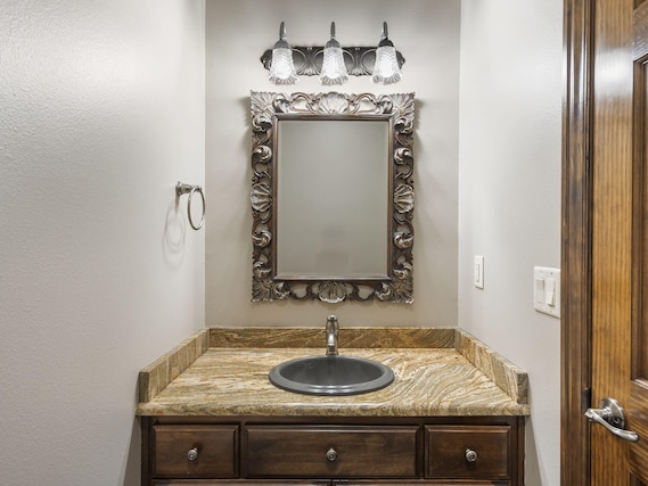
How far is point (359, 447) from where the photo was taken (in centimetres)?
113

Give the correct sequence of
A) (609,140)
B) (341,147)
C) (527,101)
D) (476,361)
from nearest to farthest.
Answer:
1. (609,140)
2. (527,101)
3. (476,361)
4. (341,147)

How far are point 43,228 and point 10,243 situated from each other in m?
0.08

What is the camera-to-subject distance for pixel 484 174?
141cm

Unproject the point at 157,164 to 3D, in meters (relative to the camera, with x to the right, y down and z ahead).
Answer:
(-0.53, -0.25, 1.23)

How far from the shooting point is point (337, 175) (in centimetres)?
167

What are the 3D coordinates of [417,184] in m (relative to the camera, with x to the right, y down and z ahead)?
(0.42, -0.26, 1.68)

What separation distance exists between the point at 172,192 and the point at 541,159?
1.18m

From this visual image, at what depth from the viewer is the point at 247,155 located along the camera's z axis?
170cm

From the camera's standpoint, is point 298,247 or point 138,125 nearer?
point 138,125

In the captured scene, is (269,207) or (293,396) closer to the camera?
(293,396)

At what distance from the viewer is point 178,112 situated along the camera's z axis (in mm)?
1408

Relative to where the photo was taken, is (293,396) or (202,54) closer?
(293,396)

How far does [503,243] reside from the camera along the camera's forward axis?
1250 millimetres

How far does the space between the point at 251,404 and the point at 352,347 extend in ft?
2.06

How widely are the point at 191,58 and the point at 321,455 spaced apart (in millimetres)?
1529

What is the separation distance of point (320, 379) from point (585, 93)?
1266mm

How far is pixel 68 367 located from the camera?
2.62 ft

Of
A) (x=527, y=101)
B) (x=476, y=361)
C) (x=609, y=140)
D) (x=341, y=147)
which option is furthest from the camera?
(x=341, y=147)

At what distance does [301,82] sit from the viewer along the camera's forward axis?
1674 mm

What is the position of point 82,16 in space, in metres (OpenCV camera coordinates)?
(-0.52, -0.49, 0.84)

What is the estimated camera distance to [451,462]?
113 centimetres

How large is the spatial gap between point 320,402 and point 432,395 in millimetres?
349
